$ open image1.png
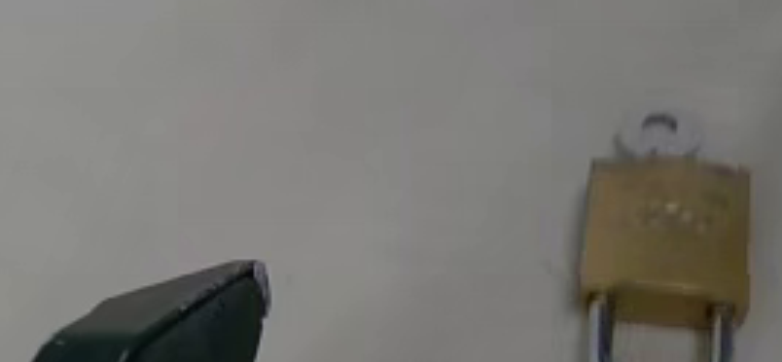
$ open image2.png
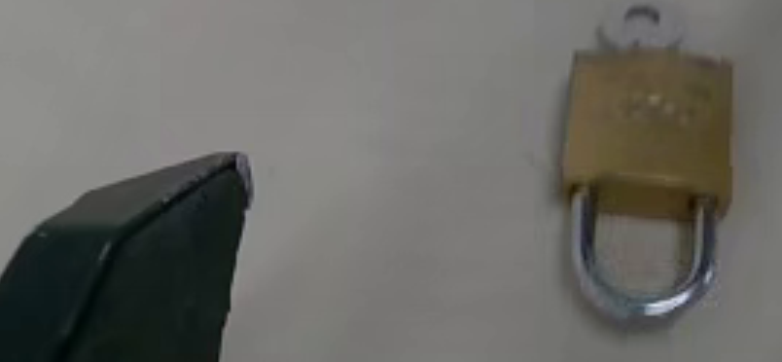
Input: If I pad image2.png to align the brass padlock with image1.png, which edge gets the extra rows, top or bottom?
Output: top
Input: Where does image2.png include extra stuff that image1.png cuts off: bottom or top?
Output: bottom
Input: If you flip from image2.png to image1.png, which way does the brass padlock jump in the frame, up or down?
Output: down
